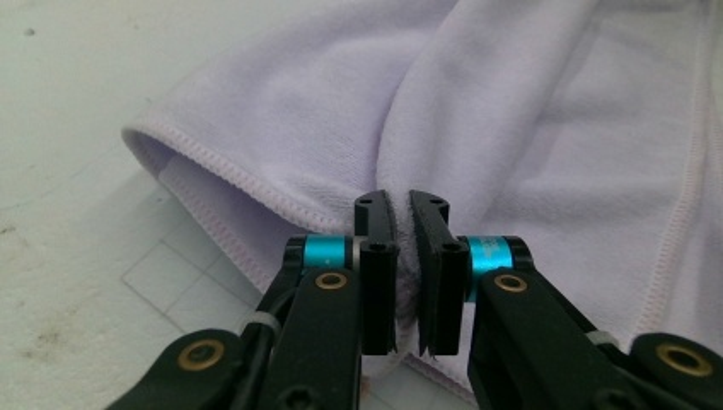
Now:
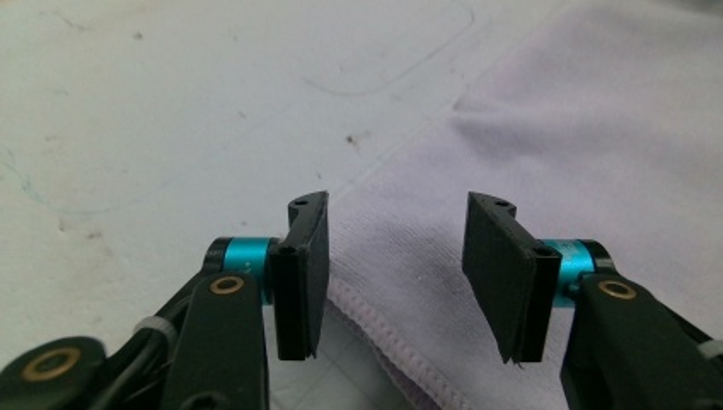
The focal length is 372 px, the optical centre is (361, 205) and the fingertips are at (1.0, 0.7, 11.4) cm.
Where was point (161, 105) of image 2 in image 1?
[64, 99]
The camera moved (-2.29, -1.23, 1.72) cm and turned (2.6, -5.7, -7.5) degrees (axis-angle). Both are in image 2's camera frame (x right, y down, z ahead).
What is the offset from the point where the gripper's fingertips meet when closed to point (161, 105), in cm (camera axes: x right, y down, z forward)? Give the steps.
Same point in image 1: (64, 99)
Lens distortion: small
Corrected for the turn = (64, 99) rotated by (-2.6, 5.7, 7.5) degrees = (137, 91)
Parallax in x = 137 - 161 = -24 px
Pixels from centre = 137 - 361 = -224 px
Depth = (focal length * move right - pixels from centre * move ahead) / parallax = (372 * (-2.29) - (-224) * 1.72) / (-24) = (-851.88 - (-385.28)) / (-24) = -466.6 / (-24) = 19.4 cm
Right of the camera = (x - centre x) * depth / focal length = (161 - 361) * 19.4 / 372 = -10.4 cm
Down from the camera = (y - centre y) * depth / focal length = (105 - 205) * 19.4 / 372 = -5.2 cm
From the fingertips = (right, down, depth) - fingertips = (-10.4, -5.2, 19.4) - (1.0, 0.7, 11.4) = (-11.4, -5.9, 8.0) cm
Would the fingertips close on that exact spot? no
